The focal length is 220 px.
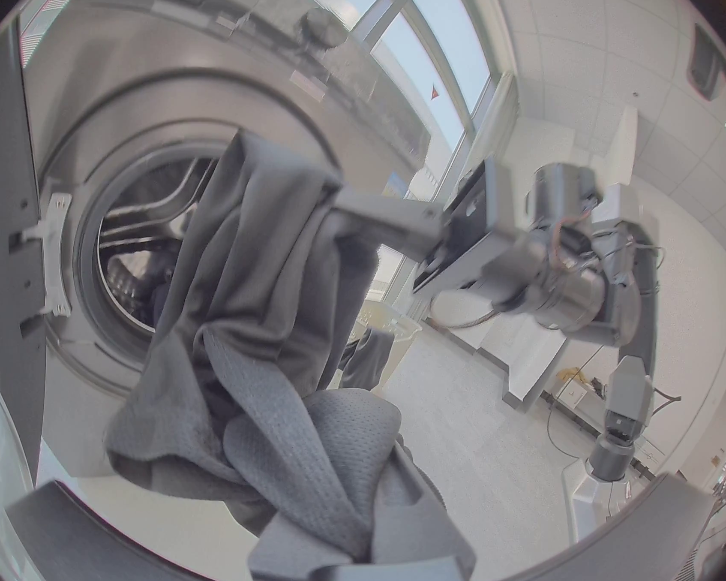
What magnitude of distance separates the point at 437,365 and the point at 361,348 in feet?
3.81

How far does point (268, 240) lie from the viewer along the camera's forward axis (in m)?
0.10

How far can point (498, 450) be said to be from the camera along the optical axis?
0.85 metres

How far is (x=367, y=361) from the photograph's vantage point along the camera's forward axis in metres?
0.64

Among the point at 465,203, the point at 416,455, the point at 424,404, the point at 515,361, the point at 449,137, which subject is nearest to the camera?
the point at 465,203

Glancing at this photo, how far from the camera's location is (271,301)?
4.14 inches

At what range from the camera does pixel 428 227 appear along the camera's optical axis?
0.12 m

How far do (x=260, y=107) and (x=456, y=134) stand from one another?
2190 mm

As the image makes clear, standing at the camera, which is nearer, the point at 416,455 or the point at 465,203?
the point at 465,203

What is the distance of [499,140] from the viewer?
1.80 metres

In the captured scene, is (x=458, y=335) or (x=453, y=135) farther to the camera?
(x=458, y=335)

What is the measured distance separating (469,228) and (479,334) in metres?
2.47

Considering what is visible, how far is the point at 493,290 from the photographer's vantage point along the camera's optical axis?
0.13m

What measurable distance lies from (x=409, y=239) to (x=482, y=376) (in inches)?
81.81

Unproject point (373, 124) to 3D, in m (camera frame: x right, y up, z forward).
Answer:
(0.016, 0.244, 0.284)

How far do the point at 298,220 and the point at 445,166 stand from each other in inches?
86.42

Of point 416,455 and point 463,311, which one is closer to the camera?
point 416,455

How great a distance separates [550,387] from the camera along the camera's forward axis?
182.2 cm

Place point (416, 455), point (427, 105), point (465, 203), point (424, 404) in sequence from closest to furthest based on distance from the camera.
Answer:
point (465, 203) < point (416, 455) < point (424, 404) < point (427, 105)

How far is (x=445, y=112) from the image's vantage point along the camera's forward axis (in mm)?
1467

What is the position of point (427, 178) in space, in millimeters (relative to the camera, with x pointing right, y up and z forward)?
(544, 953, 1753)

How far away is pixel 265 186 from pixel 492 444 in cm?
134.3

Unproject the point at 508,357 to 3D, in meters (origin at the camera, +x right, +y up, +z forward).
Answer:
(1.637, -0.726, 2.159)
